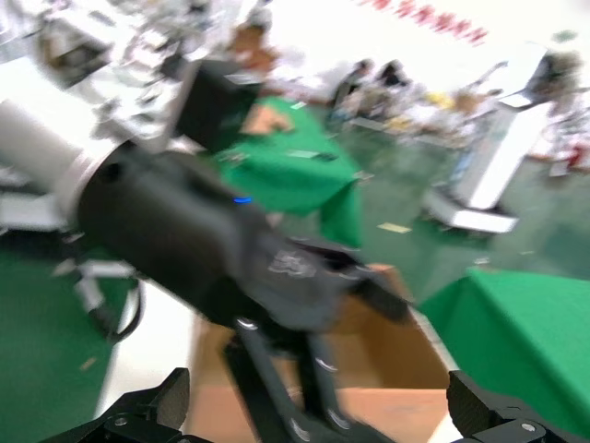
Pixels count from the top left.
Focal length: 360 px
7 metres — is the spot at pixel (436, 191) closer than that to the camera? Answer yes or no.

yes

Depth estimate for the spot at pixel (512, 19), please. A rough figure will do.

around 5.1 metres

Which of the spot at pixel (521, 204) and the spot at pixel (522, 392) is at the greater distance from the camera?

the spot at pixel (521, 204)

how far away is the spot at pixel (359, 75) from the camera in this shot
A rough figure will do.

around 5.0 metres

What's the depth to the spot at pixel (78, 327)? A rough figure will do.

around 1.3 metres

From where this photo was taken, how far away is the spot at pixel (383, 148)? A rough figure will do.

around 4.8 metres

